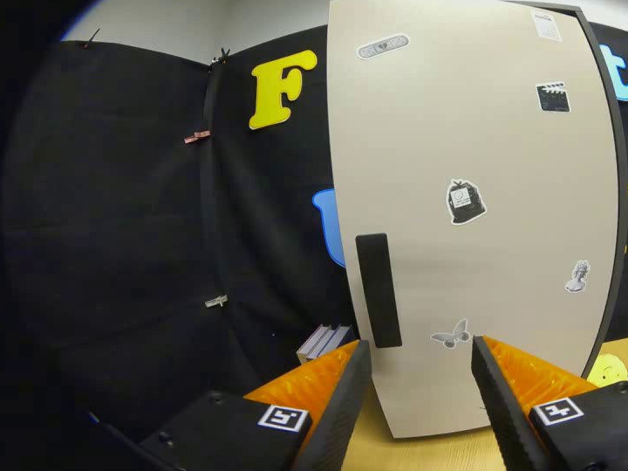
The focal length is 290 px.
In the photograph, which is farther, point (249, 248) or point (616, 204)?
point (249, 248)

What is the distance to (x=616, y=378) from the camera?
0.273m

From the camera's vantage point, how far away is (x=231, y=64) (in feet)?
3.119

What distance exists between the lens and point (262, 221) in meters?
0.992

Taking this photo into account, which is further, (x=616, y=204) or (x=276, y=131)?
(x=276, y=131)

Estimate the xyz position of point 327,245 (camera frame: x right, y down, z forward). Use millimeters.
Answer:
(43, 37, 929)

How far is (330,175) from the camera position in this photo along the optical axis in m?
0.866

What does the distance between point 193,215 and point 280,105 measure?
52.5 cm

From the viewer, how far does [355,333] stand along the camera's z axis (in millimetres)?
680

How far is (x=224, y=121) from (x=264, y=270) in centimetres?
65.1

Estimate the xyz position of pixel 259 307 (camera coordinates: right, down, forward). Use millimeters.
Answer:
(-224, 307, 1059)

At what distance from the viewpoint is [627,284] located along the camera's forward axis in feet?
1.670

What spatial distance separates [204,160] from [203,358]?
2.696 feet

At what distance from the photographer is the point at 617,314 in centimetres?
54.5

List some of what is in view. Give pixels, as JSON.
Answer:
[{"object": "cabinet door", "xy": [462, 159]}]

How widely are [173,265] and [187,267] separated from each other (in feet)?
0.206

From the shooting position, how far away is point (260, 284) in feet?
3.450

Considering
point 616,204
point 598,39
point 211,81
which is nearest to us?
point 616,204
